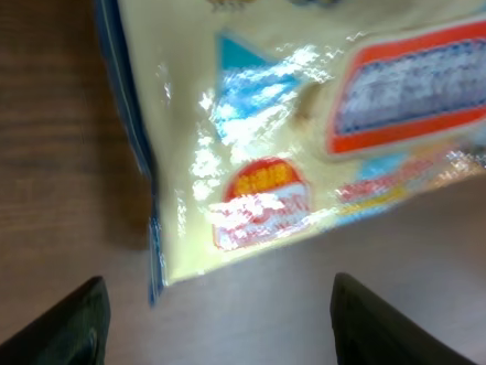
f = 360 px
the packet offset left or right (centimeters; count right as positive):
1.5
the packet distance along gripper axis (centimeters):
4.2
